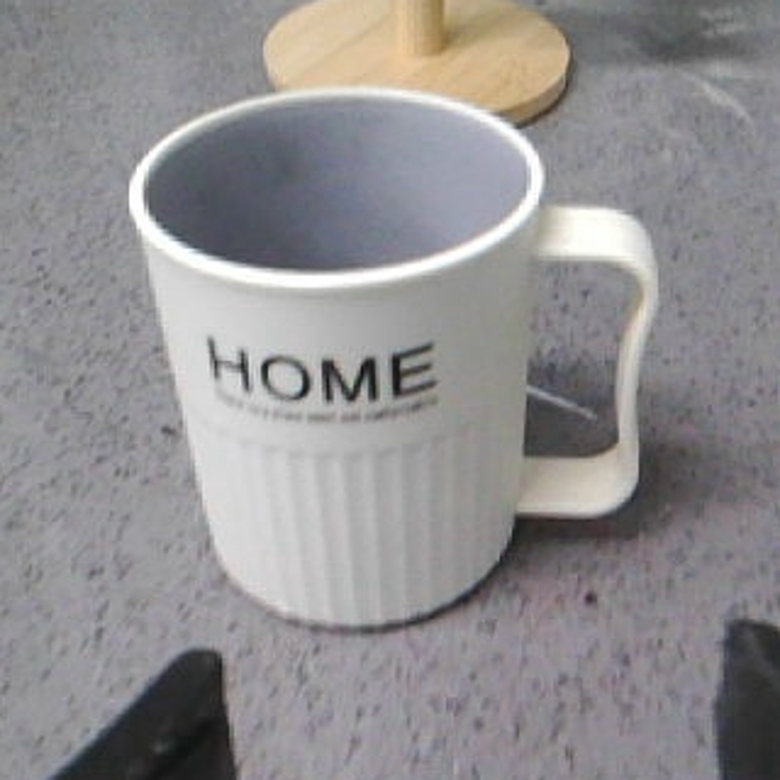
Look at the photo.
Prompt: Confirm or deny: the cup is wider than 7.3 centimeters.
Response: yes

